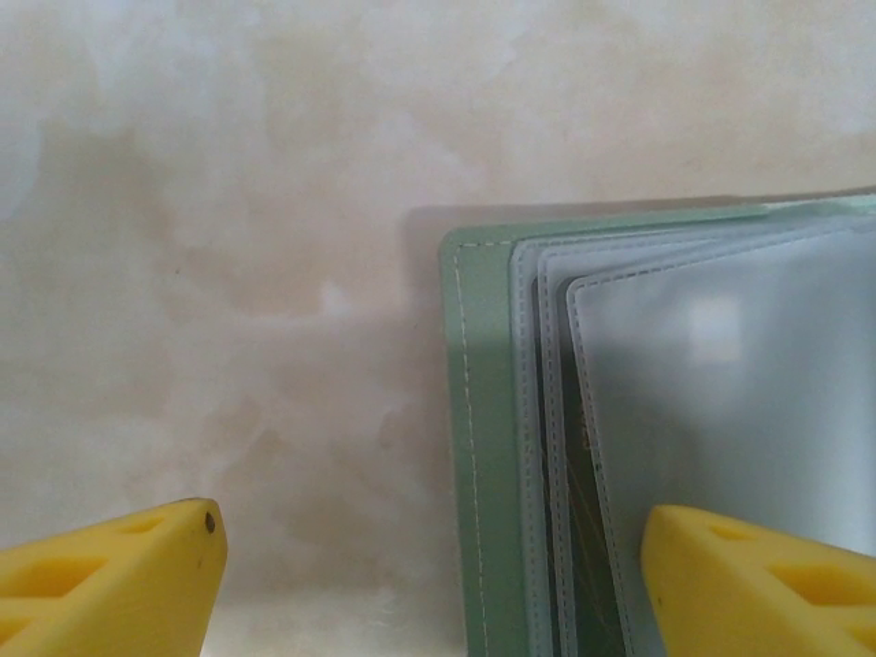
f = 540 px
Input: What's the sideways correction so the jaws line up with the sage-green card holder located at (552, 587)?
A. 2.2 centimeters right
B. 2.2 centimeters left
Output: A
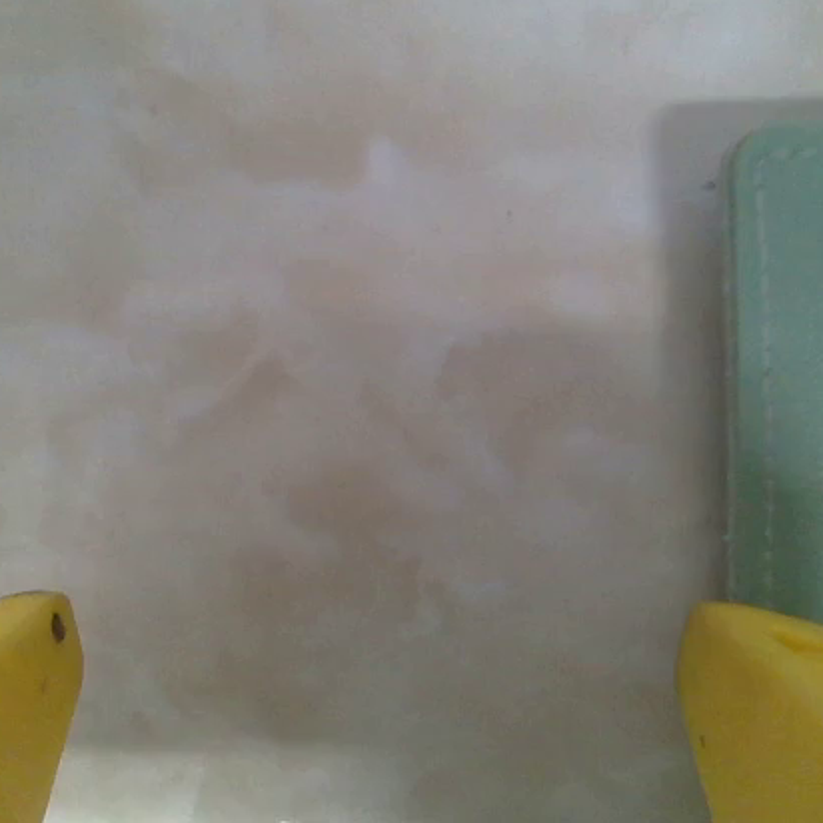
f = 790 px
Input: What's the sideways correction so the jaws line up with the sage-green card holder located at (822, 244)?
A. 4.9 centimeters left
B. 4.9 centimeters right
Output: B
